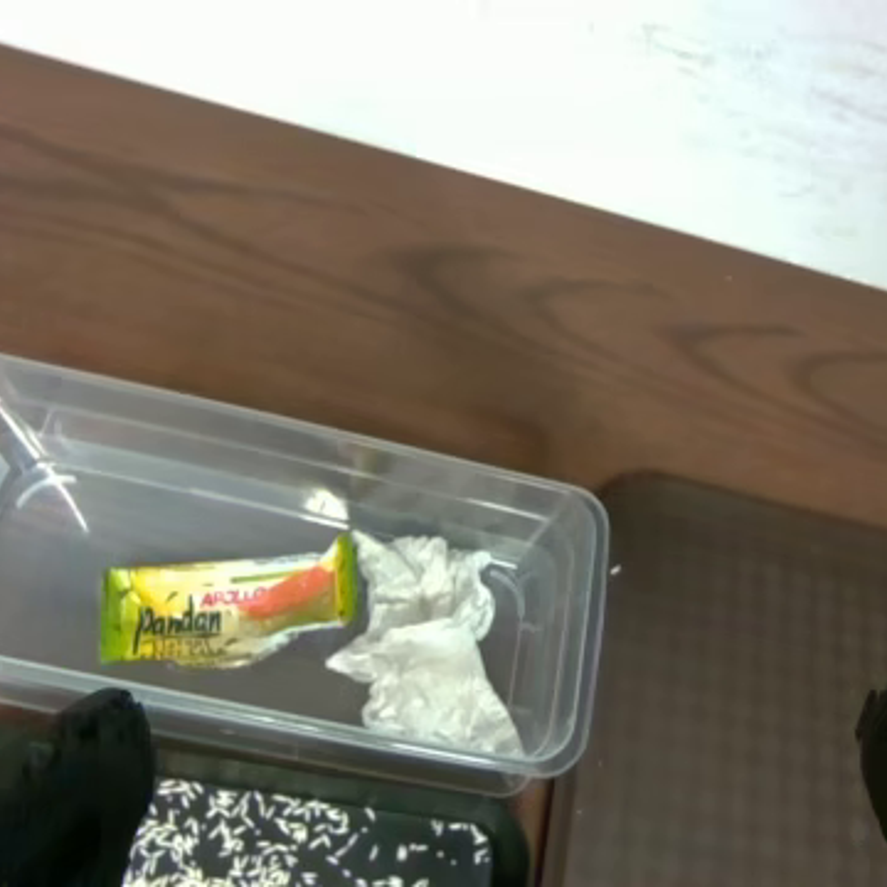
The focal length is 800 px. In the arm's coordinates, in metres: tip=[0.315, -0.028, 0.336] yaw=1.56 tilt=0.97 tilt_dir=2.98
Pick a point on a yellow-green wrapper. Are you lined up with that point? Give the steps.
Yellow-green wrapper: at (208, 614)
Spot straight below the gripper: (344, 840)
Error right in the image ~ -0.080 m
Error up in the image ~ 0.104 m
Image right, in the arm's axes = (cos(yaw), sin(yaw)) = (cos(1.56), sin(1.56)) = (0.011, 1.000)
Image up, in the arm's axes = (-sin(yaw), cos(yaw)) = (-1.000, 0.011)
Move = error right * image right + error up * image up = -0.080 * (0.011, 1.000) + 0.104 * (-1.000, 0.011) = (-0.105, -0.079) m
Goal = tip + move = (0.315, -0.028) + (-0.105, -0.079) = (0.210, -0.107) m
Length of the move = sqrt((-0.105)**2 + (-0.079)**2) = 0.131 m
Lined up (within 0.02 m)? 0.131 >= 0.02, so no
